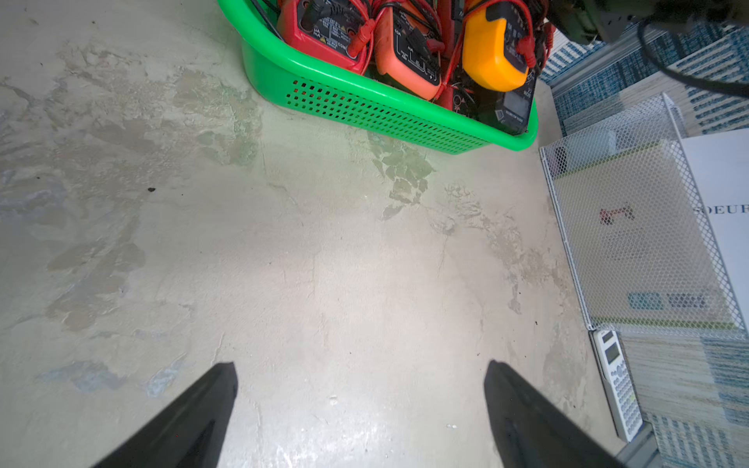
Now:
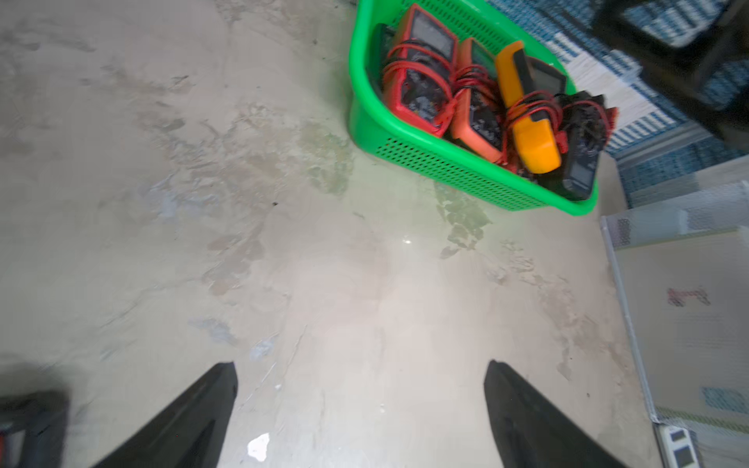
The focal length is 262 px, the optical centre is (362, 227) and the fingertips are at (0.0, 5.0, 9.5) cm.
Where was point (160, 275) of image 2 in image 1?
out of view
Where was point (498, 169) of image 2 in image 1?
[435, 108]
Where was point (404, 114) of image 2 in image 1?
[307, 45]
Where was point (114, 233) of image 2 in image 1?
out of view
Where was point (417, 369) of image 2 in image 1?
[369, 347]
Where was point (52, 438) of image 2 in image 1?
out of view
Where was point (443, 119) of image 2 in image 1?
[360, 47]
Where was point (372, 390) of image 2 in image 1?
[319, 384]
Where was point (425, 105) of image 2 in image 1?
[335, 31]
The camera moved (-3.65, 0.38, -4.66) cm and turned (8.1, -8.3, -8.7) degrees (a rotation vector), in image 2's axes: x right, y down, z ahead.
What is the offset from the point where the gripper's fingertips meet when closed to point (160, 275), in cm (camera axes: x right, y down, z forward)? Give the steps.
Same point in image 1: out of view, so can't triangulate
Depth ~ 21.4 cm
Right of the camera ~ -16.5 cm
Down from the camera ~ 3.7 cm
From the fingertips = (right, down, depth) - fingertips = (-16.5, 3.7, 21.4) - (0.0, 5.0, 9.5) = (-16.5, -1.3, 11.9) cm
Would closing now pinch that exact spot? no
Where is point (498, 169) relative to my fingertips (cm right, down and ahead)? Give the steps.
Same point in image 1: (435, 108)
Lens distortion: small, but non-square pixels can throw off triangulation
Depth ~ 27.8 cm
Right of the camera ~ 14.5 cm
Down from the camera ~ -5.7 cm
From the fingertips = (right, down, depth) - fingertips = (14.5, -5.7, 27.8) - (0.0, 5.0, 9.5) = (14.5, -10.7, 18.3) cm
Would closing now pinch that exact spot? no
